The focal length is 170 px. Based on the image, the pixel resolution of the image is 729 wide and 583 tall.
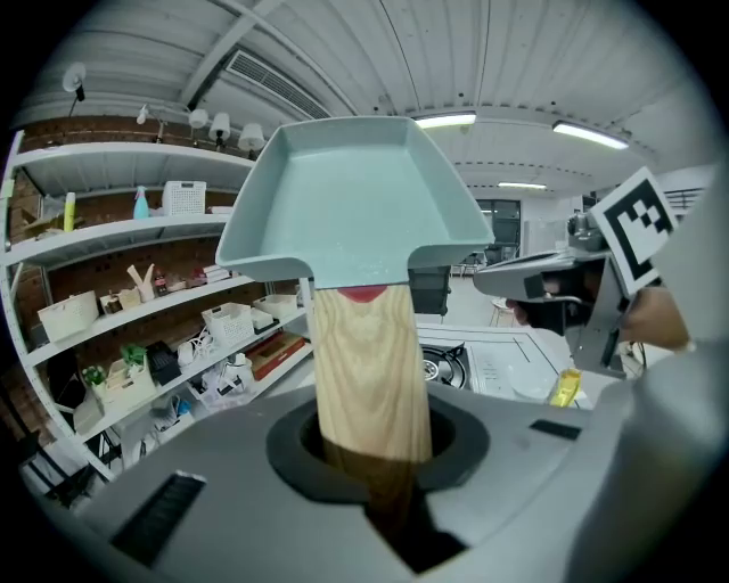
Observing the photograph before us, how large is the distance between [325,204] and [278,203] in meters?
0.04

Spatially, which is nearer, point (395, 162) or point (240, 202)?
point (240, 202)

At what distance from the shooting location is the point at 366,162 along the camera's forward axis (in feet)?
0.46

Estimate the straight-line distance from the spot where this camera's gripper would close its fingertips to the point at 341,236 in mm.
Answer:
96

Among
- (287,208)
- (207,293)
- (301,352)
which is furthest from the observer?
(301,352)

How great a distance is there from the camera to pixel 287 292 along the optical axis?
2143 mm

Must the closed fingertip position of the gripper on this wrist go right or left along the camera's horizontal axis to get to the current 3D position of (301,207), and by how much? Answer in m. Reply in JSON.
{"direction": "left", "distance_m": 0.060}

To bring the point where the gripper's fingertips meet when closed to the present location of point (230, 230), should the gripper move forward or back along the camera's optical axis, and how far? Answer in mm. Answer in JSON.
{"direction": "back", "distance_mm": 21}

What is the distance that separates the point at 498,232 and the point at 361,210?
20.464 ft

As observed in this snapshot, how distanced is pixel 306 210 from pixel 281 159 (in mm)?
74

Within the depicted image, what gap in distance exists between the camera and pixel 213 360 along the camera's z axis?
0.82 meters

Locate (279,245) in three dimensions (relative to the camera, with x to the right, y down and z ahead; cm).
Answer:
(-6.2, -3.3, 11.3)

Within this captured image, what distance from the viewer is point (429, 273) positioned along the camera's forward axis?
1.69 meters

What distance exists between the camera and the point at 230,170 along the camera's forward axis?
925mm

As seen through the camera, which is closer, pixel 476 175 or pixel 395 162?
pixel 395 162

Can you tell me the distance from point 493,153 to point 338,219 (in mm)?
4120

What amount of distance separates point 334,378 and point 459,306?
347.4 centimetres

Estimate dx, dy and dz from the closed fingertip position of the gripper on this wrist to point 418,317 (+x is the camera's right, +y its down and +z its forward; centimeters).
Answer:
(81.0, 35.8, 254.8)

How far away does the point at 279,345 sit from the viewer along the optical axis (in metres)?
1.58

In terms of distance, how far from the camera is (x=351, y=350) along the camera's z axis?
0.07 meters

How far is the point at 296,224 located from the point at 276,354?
165.9 cm

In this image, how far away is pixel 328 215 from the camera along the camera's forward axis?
4.76 inches

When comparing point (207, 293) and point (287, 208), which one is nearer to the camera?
point (287, 208)

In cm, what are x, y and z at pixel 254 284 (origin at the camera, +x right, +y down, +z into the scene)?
(-125.6, -8.0, 172.4)

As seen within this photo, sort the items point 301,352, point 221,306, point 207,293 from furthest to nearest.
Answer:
1. point 301,352
2. point 221,306
3. point 207,293

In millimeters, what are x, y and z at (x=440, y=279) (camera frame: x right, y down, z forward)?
(747, -120, 1680)

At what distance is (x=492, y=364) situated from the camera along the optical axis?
0.34m
